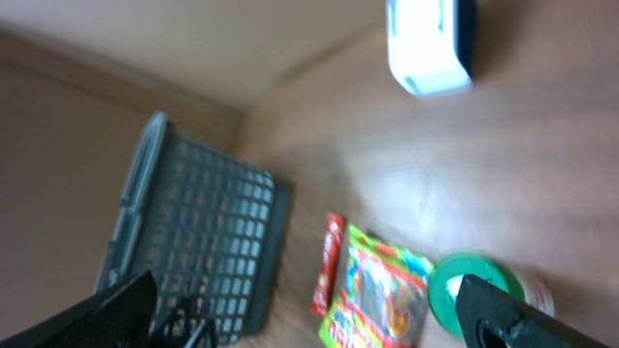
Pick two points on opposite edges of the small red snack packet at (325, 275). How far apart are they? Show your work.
True size ≈ 15.5 cm
Edges: (318, 315), (337, 215)
Size in the image = √((337 - 318)² + (315 - 215)²) = 102 px
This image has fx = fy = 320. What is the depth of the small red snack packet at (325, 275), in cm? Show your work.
Depth = focal length × true size / size in the image = 320 × 15.5 / 102 = 48.6 cm
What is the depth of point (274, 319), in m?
0.57
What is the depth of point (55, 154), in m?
0.81
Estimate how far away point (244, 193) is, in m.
0.60
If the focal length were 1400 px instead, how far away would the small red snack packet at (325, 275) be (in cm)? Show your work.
Depth = focal length × true size / size in the image = 1400 × 15.5 / 102 = 212.7 cm
